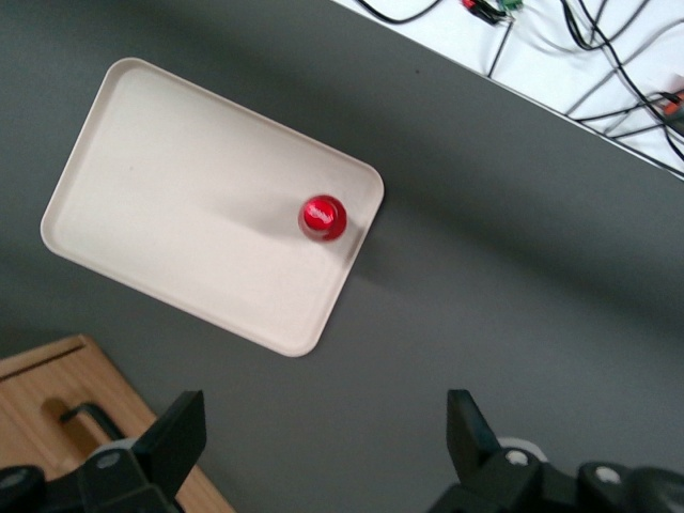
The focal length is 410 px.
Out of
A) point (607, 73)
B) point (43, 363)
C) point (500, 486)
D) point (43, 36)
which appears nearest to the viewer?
point (500, 486)

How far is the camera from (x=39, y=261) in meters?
0.526

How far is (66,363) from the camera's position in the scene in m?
0.466

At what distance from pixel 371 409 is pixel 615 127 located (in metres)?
0.506

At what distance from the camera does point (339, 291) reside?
0.543 meters

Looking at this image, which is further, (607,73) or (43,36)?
(607,73)

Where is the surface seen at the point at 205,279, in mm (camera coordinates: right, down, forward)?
(-184, 29, 535)

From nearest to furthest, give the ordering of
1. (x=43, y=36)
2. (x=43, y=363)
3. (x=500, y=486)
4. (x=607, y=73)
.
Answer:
(x=500, y=486), (x=43, y=363), (x=43, y=36), (x=607, y=73)

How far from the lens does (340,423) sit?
1.810 ft

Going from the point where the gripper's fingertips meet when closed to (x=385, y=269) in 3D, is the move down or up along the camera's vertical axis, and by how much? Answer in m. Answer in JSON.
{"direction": "up", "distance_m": 0.036}

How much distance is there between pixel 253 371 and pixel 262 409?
0.053 meters

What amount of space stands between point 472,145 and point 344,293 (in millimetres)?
259

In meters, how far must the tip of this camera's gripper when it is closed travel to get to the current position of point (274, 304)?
0.395

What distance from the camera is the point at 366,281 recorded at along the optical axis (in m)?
0.545

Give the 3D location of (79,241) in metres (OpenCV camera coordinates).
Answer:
(-0.345, -0.021, 0.527)

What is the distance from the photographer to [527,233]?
55.2 centimetres

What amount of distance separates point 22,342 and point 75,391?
151 millimetres

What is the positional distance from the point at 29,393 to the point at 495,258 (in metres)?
0.548

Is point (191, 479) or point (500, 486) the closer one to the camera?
point (500, 486)

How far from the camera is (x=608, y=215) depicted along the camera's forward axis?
1.824 feet

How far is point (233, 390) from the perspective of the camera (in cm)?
54.4

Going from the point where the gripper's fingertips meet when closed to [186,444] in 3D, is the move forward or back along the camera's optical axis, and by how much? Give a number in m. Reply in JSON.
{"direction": "back", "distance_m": 0.028}

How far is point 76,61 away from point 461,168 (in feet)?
1.682

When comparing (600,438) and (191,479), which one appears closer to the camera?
(191,479)

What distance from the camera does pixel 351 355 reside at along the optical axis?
54.9cm

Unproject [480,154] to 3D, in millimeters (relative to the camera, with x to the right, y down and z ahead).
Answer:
(177, -136, 545)

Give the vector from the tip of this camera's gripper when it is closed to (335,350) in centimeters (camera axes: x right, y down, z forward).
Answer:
(-0.6, 7.0, 39.3)
